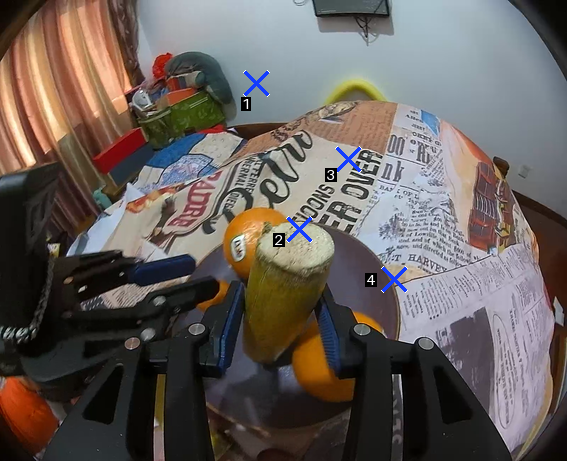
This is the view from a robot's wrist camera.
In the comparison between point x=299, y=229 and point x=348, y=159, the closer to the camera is point x=299, y=229.
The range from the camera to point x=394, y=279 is 17.7 cm.
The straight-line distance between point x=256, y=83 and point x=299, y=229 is 151.5 cm.
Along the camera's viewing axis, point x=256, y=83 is 121.4 cm out.
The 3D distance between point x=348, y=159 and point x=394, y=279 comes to 23.2 cm.
